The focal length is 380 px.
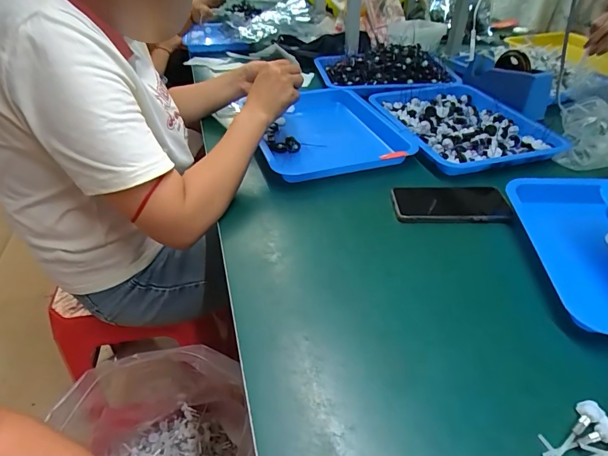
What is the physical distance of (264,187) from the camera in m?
0.62

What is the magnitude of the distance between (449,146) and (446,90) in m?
0.26

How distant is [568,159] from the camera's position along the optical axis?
2.187ft

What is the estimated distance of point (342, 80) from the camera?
0.94 meters

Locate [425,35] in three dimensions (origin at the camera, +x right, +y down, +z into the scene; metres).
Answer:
(0.328, -0.521, 1.038)

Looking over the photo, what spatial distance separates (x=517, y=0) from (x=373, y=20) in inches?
22.58

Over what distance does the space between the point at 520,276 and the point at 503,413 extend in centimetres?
17.3

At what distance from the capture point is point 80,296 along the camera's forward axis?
65.5 centimetres

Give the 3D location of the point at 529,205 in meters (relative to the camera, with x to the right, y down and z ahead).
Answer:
(0.320, -0.032, 0.546)

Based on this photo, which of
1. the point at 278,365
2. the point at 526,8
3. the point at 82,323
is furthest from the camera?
the point at 526,8

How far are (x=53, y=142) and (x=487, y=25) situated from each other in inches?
55.20

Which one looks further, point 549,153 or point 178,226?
point 549,153

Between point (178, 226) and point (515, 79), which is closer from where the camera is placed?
point (178, 226)

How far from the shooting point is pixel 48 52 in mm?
396

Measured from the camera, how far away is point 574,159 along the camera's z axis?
2.169ft

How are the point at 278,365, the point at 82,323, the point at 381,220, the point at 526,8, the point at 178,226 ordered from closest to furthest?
the point at 278,365, the point at 178,226, the point at 381,220, the point at 82,323, the point at 526,8

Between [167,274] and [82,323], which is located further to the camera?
[82,323]

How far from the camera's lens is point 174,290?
0.65 metres

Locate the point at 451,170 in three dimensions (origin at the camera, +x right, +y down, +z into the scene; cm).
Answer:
(24.2, -9.5, 63.1)

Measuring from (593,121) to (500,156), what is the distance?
18.1 centimetres

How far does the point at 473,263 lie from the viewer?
477 millimetres

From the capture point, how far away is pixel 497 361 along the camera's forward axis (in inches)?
15.15

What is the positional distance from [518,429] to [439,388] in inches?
2.72
